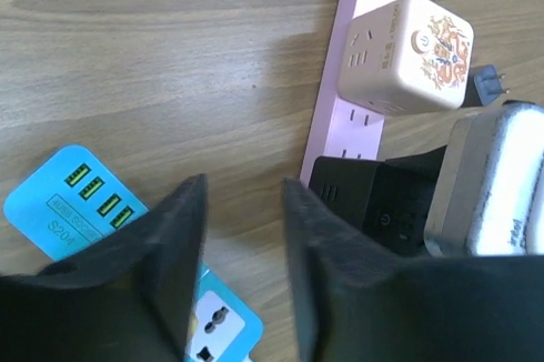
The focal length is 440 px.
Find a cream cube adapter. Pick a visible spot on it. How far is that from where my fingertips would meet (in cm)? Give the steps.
Where the fingertips would meet: at (243, 184), depth ≈ 14.9 cm
Cream cube adapter: at (409, 48), depth ≈ 23.6 cm
Ahead = object depth − fingertip depth = 23.6 − 14.9 = 8.7 cm
Right of the fingertips ≈ 8.7 cm
Down from the fingertips ≈ -6.5 cm
Straight-line distance = √(ahead² + right² + down²) = √(8.7² + 8.7² + (-6.5)²) = 13.9 cm
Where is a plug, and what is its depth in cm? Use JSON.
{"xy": [483, 91], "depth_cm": 34.3}
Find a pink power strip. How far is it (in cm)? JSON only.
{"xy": [344, 130], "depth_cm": 28.9}
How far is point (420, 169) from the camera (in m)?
0.228
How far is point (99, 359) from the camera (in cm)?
6.2
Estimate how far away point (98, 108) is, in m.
0.248
